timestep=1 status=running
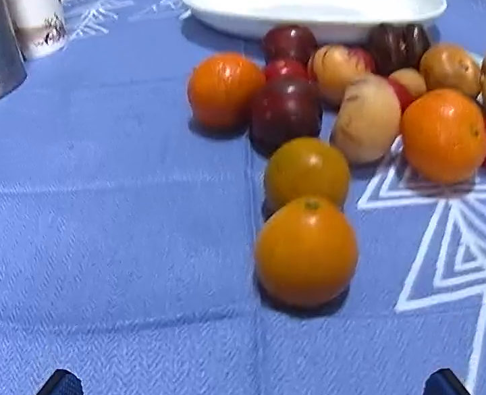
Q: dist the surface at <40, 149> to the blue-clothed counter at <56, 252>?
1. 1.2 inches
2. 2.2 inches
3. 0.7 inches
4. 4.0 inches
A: 4
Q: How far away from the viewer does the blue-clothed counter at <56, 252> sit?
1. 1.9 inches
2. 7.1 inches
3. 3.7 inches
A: 2
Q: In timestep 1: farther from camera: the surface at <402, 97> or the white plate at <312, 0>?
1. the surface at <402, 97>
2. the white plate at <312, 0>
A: 2
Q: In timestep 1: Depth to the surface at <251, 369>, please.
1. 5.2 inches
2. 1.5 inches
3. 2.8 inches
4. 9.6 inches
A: 1
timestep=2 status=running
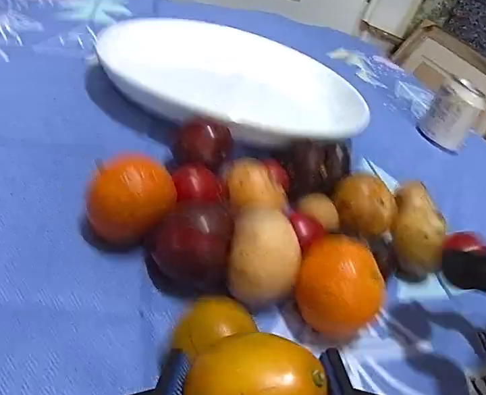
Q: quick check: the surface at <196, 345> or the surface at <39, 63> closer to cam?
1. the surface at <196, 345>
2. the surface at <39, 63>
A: 1
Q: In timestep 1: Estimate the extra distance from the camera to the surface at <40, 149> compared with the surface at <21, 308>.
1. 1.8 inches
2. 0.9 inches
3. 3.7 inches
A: 3
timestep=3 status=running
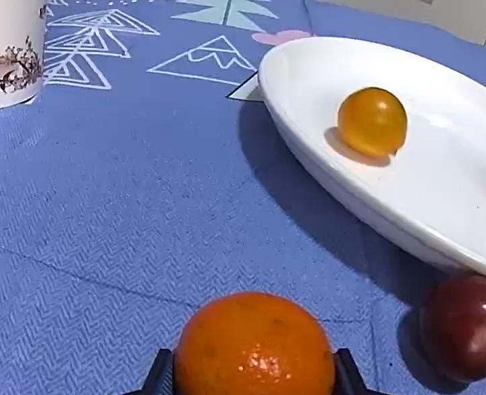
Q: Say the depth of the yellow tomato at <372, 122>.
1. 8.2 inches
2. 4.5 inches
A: 1
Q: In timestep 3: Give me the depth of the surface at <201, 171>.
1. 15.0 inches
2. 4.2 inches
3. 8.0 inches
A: 3
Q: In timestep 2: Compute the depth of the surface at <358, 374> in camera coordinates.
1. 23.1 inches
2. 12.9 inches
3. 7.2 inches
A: 3
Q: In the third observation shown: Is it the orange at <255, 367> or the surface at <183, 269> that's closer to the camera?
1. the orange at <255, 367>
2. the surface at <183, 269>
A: 1
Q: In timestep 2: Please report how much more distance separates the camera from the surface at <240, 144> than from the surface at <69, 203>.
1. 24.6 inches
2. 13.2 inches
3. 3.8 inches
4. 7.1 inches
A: 3
